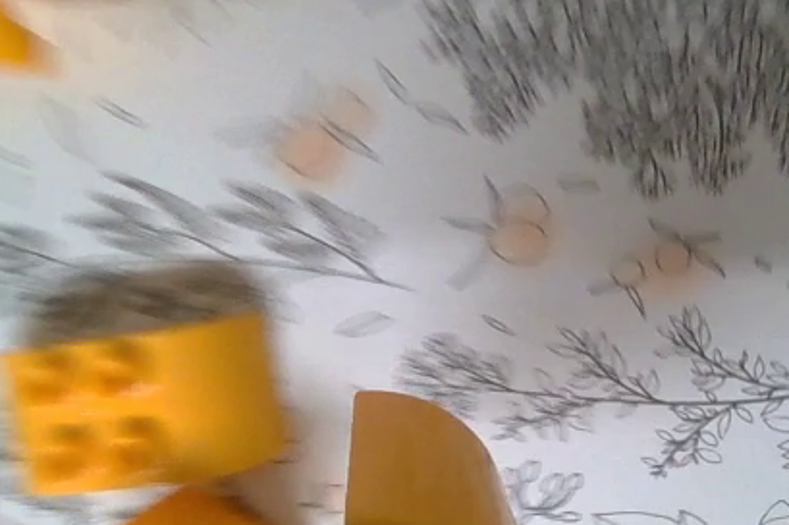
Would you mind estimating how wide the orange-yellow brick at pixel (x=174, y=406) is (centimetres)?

about 3.0cm

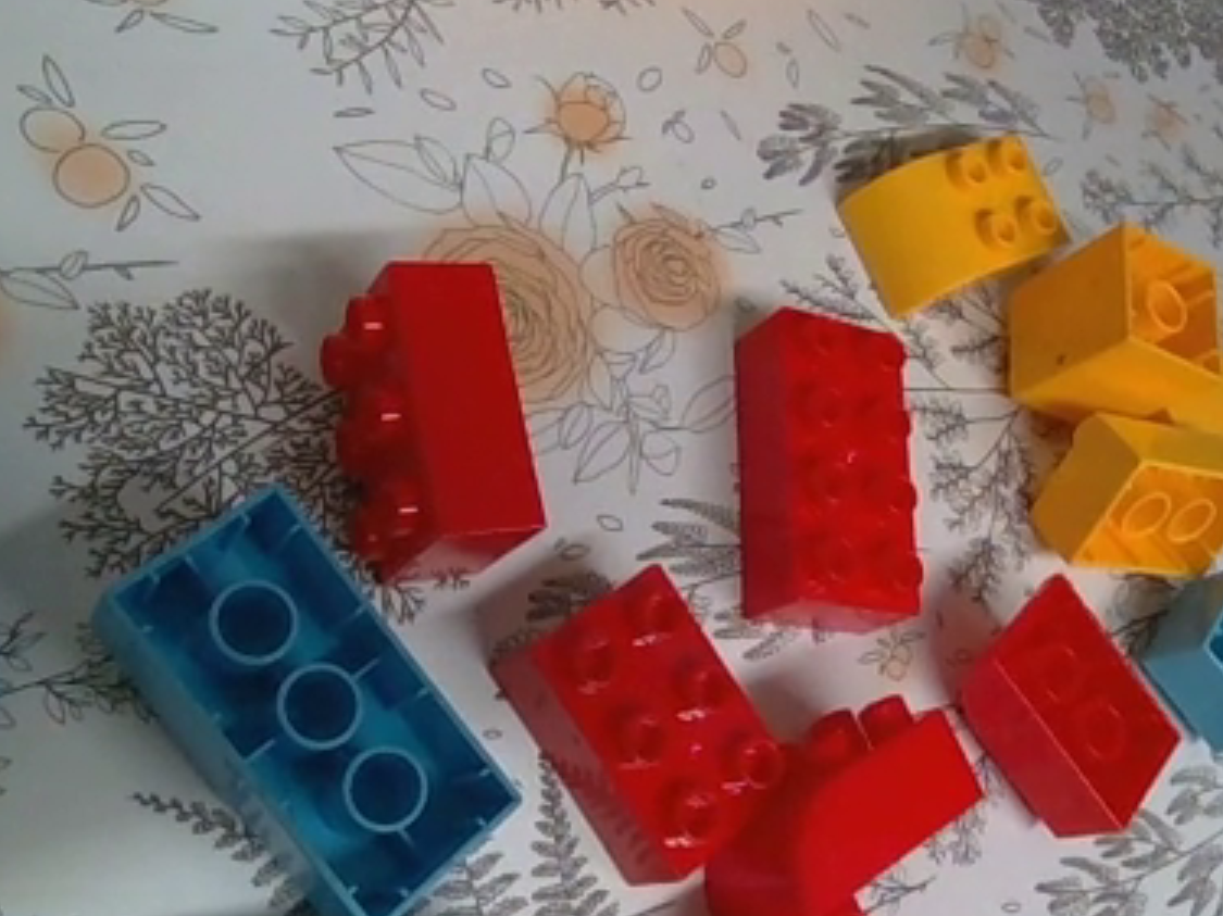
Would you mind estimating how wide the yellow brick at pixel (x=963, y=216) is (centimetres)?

about 3.1cm

